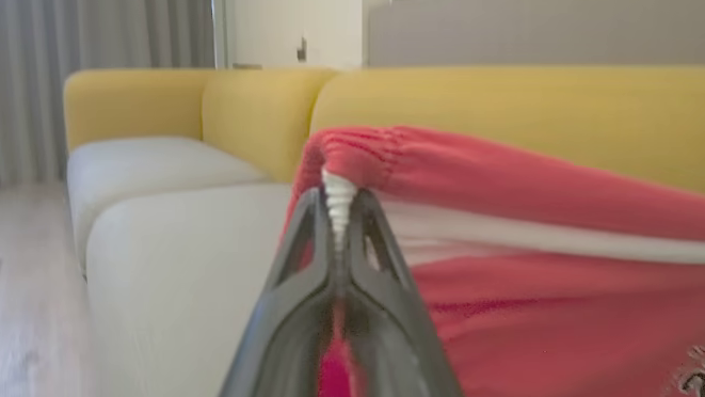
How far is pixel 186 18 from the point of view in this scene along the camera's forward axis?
3.210m

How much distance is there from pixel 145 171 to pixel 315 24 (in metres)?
0.911

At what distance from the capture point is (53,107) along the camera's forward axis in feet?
9.626

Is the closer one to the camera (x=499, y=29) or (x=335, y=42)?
(x=499, y=29)

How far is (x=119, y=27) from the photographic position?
3.027 m

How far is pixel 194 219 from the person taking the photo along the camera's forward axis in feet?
3.517

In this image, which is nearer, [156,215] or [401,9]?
[156,215]

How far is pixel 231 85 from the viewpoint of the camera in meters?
2.074

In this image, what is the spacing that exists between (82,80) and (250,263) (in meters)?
1.938

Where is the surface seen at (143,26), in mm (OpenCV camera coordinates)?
(-1280, -1055, 3089)

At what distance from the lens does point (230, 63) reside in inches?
119.42

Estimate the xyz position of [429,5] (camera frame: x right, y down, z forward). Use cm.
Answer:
(21.9, -55.1, 146.7)

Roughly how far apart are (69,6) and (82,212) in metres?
2.043

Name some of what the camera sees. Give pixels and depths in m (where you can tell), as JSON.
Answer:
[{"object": "yellow backrest", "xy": [612, 120], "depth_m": 0.706}, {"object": "garment", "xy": [591, 353]}, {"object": "pale grey seat", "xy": [186, 257], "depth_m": 0.872}]

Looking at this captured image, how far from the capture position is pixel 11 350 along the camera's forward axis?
1.237 m

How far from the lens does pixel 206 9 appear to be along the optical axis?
326.2 cm

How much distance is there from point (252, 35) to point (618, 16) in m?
2.028

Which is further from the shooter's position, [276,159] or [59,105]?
[59,105]
